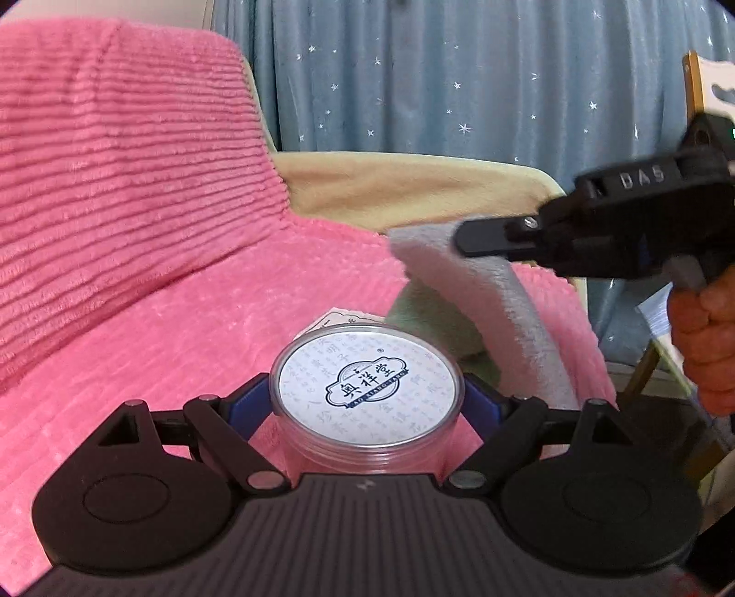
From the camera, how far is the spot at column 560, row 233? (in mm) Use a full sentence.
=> Relative to the camera, the spot at column 560, row 233 sits at a depth of 128 millimetres.
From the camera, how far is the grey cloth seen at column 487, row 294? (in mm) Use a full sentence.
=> Relative to the camera, the grey cloth seen at column 487, row 294 sits at a depth of 154 millimetres.
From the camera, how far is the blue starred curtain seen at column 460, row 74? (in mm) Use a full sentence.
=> Relative to the camera, the blue starred curtain seen at column 460, row 74 sits at a depth of 578 millimetres.
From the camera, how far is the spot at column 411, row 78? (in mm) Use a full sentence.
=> Relative to the camera, the spot at column 411, row 78 sits at a depth of 607 millimetres.
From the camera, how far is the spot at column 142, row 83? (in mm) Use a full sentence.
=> Relative to the camera, the spot at column 142, row 83 sits at a depth of 315 millimetres.
